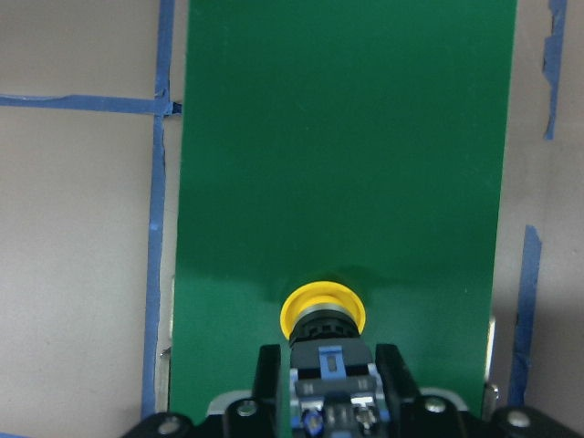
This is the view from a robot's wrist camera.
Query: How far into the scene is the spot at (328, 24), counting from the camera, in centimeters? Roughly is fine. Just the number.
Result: 20
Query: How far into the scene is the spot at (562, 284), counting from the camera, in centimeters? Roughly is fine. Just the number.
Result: 26
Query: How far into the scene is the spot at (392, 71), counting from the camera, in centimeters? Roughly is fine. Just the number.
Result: 19
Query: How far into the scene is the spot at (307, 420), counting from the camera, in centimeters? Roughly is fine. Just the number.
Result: 12
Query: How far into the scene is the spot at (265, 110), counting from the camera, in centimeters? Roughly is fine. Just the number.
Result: 20
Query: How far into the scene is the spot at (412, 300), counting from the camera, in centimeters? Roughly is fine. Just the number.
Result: 19
